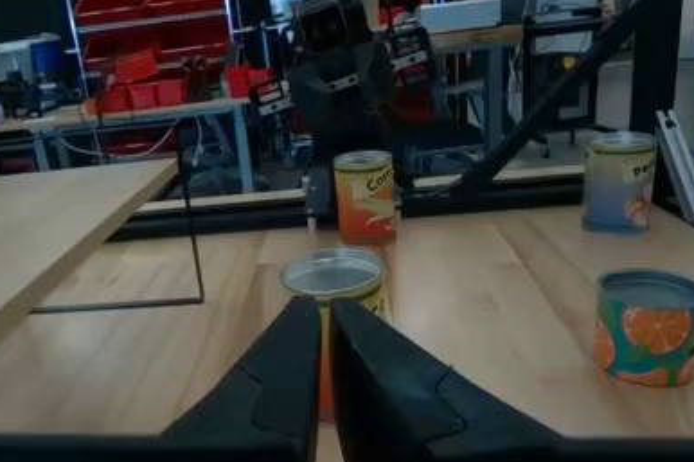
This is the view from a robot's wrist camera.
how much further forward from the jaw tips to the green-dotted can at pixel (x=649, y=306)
About 23.8 cm, forward only.
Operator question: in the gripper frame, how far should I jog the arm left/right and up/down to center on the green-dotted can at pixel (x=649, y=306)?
Move the gripper 22.7 cm to the right and 11.9 cm down.
